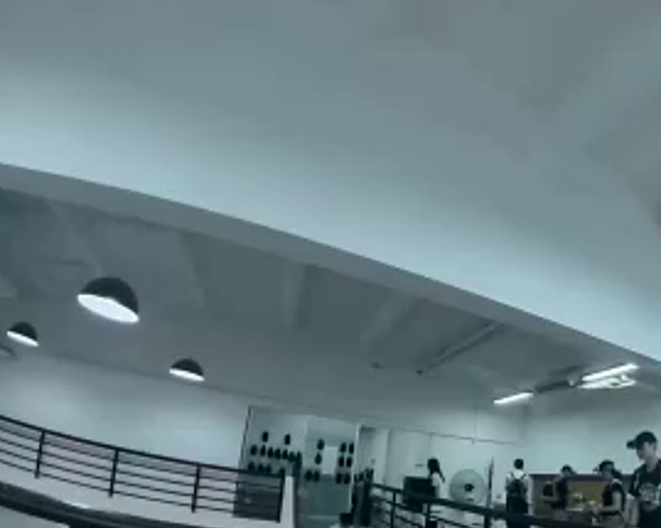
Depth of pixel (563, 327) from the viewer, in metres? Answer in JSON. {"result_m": 1.70}
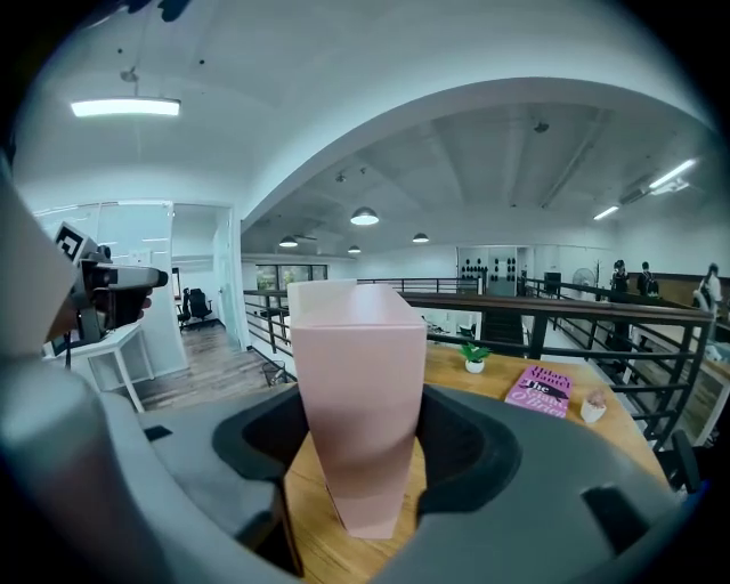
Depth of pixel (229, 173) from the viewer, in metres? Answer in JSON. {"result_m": 1.96}
